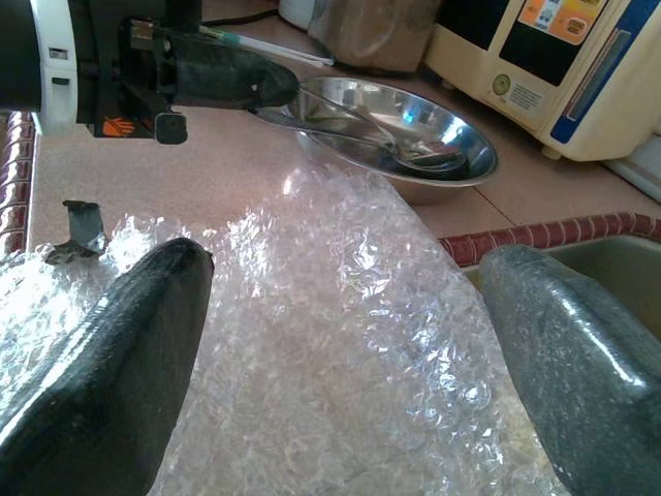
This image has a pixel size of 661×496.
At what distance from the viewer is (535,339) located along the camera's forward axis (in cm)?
7.5

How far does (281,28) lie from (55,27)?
45.1 centimetres

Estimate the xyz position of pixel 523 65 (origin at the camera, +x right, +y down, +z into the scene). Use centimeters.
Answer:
(17.9, -16.0, 37.4)

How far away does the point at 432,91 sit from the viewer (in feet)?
1.54

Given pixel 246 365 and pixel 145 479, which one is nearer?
pixel 145 479

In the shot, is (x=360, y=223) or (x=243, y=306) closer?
(x=243, y=306)

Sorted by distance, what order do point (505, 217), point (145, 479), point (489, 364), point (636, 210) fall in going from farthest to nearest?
point (636, 210)
point (505, 217)
point (489, 364)
point (145, 479)

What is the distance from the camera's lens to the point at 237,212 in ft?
0.76

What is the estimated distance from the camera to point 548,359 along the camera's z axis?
7.1 centimetres

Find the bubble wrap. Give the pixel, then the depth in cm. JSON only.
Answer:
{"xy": [342, 309], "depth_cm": 14.5}

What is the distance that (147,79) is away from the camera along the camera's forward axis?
0.561 feet

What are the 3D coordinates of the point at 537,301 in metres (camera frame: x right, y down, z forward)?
(0.039, 0.011, 0.075)

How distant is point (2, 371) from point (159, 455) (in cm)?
8.9

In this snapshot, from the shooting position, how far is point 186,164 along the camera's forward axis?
25.9 cm

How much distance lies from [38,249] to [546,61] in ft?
1.30

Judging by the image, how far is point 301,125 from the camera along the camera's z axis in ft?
0.88

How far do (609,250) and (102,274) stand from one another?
0.37 metres

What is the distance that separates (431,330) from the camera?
0.447 feet
